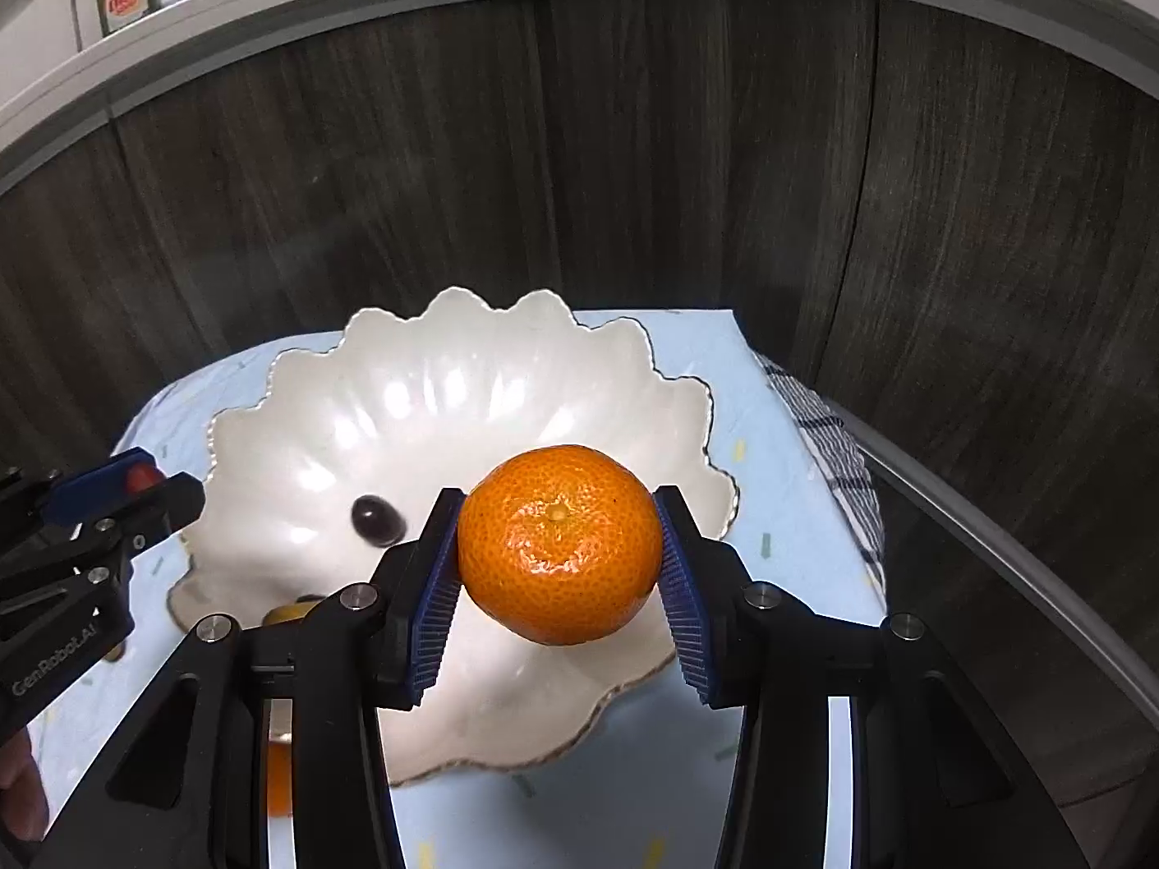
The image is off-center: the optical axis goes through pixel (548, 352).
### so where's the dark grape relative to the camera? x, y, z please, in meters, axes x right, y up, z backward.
(-0.096, -0.080, -0.245)

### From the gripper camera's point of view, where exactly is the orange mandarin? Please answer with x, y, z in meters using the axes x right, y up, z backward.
(0.000, -0.033, -0.089)

